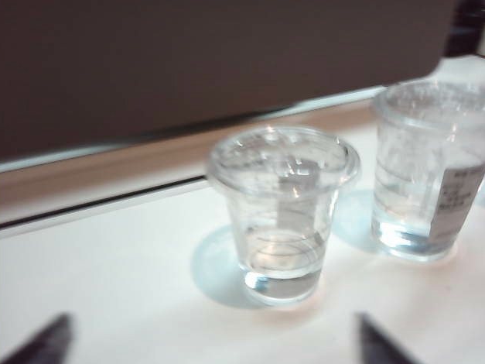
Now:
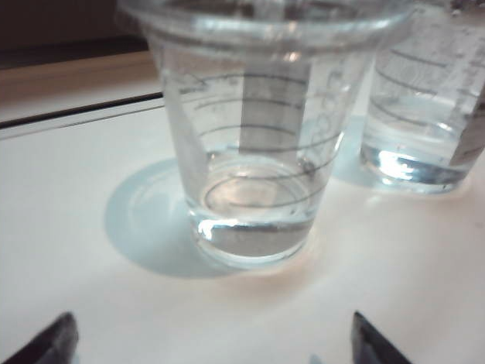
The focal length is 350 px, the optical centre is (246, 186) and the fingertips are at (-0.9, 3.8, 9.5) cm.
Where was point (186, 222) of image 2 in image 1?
[239, 272]
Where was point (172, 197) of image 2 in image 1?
[232, 253]
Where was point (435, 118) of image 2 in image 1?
[411, 211]
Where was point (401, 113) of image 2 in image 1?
[389, 204]
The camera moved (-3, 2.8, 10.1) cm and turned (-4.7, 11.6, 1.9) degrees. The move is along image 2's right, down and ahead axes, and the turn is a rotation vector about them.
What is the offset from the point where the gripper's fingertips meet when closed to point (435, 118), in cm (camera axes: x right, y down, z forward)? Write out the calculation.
In image 1: (411, 211)
Lens distortion: small
Without the rotation = (411, 211) rotated by (4.7, -11.6, -1.9) degrees = (331, 177)
Disparity in x = 331 - 435 = -104 px
Pixels from centre = 331 - 246 = 85 px
Depth = (focal length * move right - pixels from centre * move ahead) / disparity = (350 * (-3) - 85 * 10.1) / (-104) = (-1050 - 858.5) / (-104) = -1908.5 / (-104) = 18.4 cm
Right of the camera = (x - centre x) * depth / focal length = (435 - 246) * 18.4 / 350 = 9.9 cm
Down from the camera = (y - centre y) * depth / focal length = (118 - 186) * 18.4 / 350 = -3.6 cm
From the fingertips = (right, down, depth) - fingertips = (9.9, -3.6, 18.4) - (-0.9, 3.8, 9.5) = (10.8, -7.4, 8.9) cm
Between the fingers? no
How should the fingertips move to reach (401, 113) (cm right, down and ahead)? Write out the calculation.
In image 1: (389, 204)
Lens distortion: small
Without the rotation = (389, 204) rotated by (4.7, -11.6, -1.9) degrees = (312, 172)
Disparity in x = 312 - 401 = -89 px
Pixels from centre = 312 - 246 = 66 px
Depth = (focal length * move right - pixels from centre * move ahead) / disparity = (350 * (-3) - 66 * 10.1) / (-89) = (-1050 - 666.6) / (-89) = -1716.6 / (-89) = 19.3 cm
Right of the camera = (x - centre x) * depth / focal length = (401 - 246) * 19.3 / 350 = 8.5 cm
Down from the camera = (y - centre y) * depth / focal length = (113 - 186) * 19.3 / 350 = -4.0 cm
From the fingertips = (right, down, depth) - fingertips = (8.5, -4.0, 19.3) - (-0.9, 3.8, 9.5) = (9.4, -7.8, 9.8) cm
Between the fingers? no
